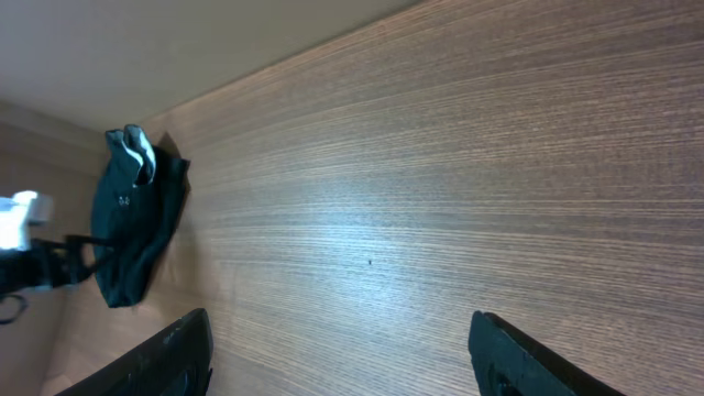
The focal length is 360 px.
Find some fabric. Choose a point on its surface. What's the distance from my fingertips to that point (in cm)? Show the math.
Where the fingertips would meet: pixel (347, 327), depth: about 9.5 cm
Fabric: pixel (138, 201), depth: about 55.2 cm
Ahead = object depth - fingertip depth = 55.2 - 9.5 = 45.7 cm
Right of the fingertips: about -32.7 cm
Down from the fingertips: about -2.7 cm
Straight-line distance = sqrt(ahead^2 + right^2 + down^2) = sqrt(45.7^2 + (-32.7)^2 + (-2.7)^2) = 56.3 cm
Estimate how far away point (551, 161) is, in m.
0.252
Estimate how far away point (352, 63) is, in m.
0.403
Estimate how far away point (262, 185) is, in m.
0.452
